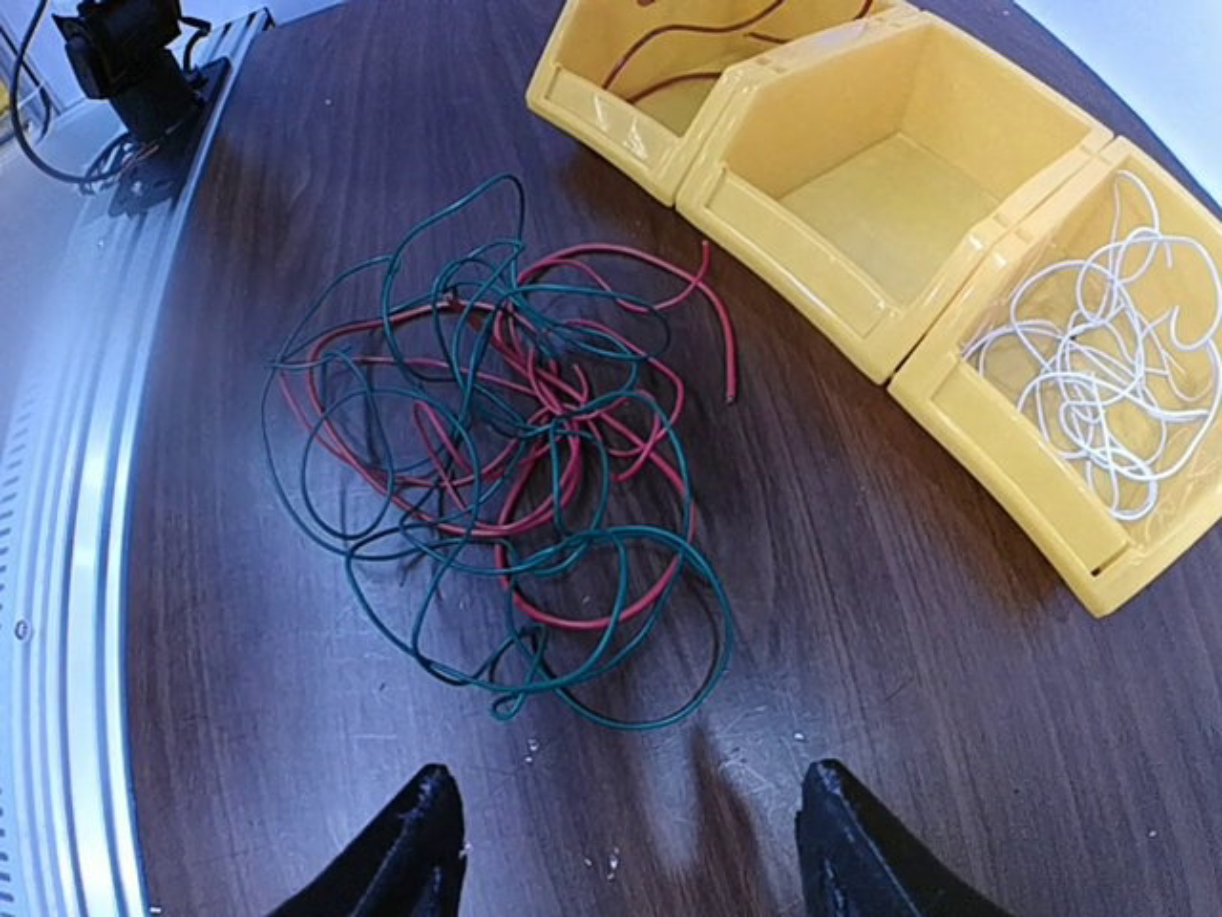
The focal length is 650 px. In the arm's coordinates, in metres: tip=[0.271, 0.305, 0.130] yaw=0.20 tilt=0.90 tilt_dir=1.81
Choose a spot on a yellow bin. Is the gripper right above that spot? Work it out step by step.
Yellow bin: pixel (881, 148)
Spot straight below the gripper: (647, 784)
Gap right in the picture ≈ 0.141 m
Gap up in the picture ≈ 0.303 m
Picture right, in the arm's axes = (cos(yaw), sin(yaw)) = (cos(0.20), sin(0.20)) = (0.980, 0.199)
Picture up, in the arm's axes = (-sin(yaw), cos(yaw)) = (-0.199, 0.980)
Move = gap right × picture right + gap up × picture up = 0.141 × (0.980, 0.199) + 0.303 × (-0.199, 0.980) = (0.078, 0.325) m
Target = tip + move = (0.271, 0.305) + (0.078, 0.325) = (0.349, 0.630) m
Distance to move = √(0.078² + 0.325²) = 0.334 m
Lined up (within 0.02 m)? 0.334 ≥ 0.02, so no
